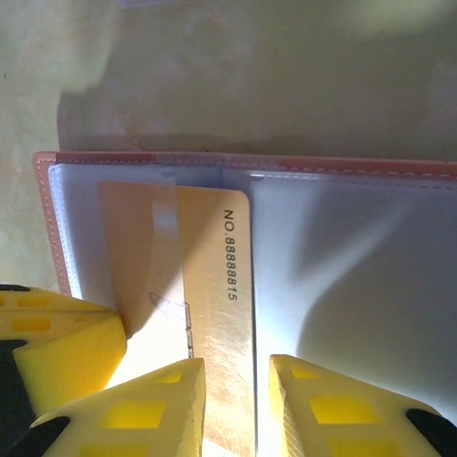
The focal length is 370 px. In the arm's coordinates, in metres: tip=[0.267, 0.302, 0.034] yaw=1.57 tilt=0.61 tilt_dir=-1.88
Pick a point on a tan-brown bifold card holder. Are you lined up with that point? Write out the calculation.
Tan-brown bifold card holder: at (383, 271)
Spot straight below the gripper: (268, 343)
Offset right in the picture ~ 0.028 m
Offset up in the picture ~ 0.027 m
Picture right, in the arm's axes = (cos(yaw), sin(yaw)) = (cos(1.57), sin(1.57)) = (0.001, 1.000)
Picture up, in the arm's axes = (-sin(yaw), cos(yaw)) = (-1.000, 0.001)
Move = offset right * picture right + offset up * picture up = 0.028 * (0.001, 1.000) + 0.027 * (-1.000, 0.001) = (-0.027, 0.028) m
New position = tip + move = (0.267, 0.302) + (-0.027, 0.028) = (0.240, 0.330) m
Length of the move = sqrt((-0.027)**2 + 0.028**2) = 0.039 m
Lined up (within 0.02 m)? 0.039 >= 0.02, so no
